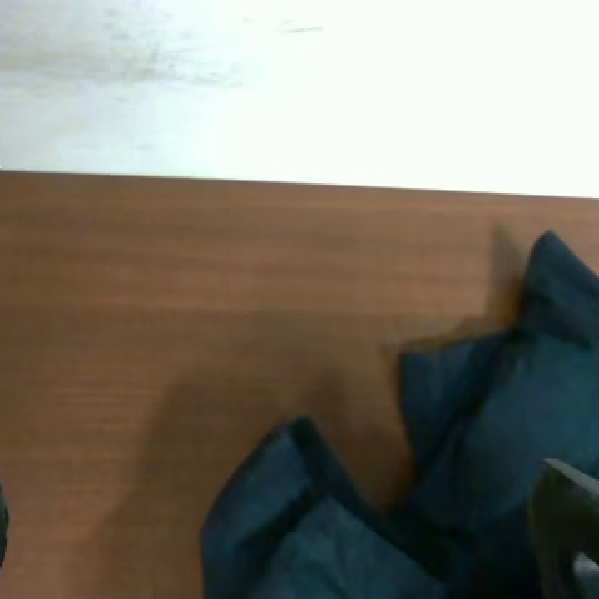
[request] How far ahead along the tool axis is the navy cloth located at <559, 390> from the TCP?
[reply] Around 28.3 cm.
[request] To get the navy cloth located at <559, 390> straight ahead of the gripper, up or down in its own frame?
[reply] Down.
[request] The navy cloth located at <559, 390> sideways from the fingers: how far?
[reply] Right 23.0 cm.
